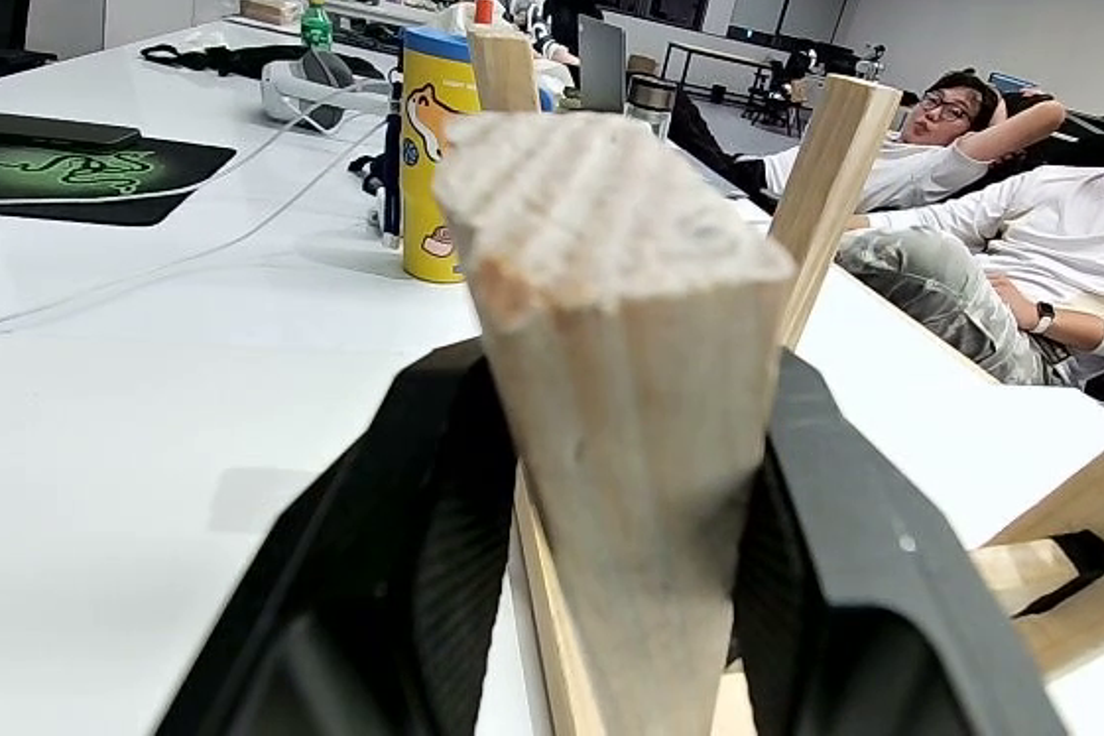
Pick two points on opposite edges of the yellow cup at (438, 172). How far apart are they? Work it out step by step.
True size ≈ 20.5 cm
Edges: (435, 280), (443, 34)
Apparent size = √((443 - 435)² + (280 - 34)²) = 246 px
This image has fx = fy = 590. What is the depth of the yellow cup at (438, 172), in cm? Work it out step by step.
Distance from the camera = focal length × true size / apparent size = 590 × 20.5 / 246 = 49.2 cm
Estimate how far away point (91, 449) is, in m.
0.30
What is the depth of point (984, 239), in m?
1.30
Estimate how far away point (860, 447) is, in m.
0.06
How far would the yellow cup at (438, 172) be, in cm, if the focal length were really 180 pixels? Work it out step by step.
Distance from the camera = focal length × true size / apparent size = 180 × 20.5 / 246 = 15.0 cm
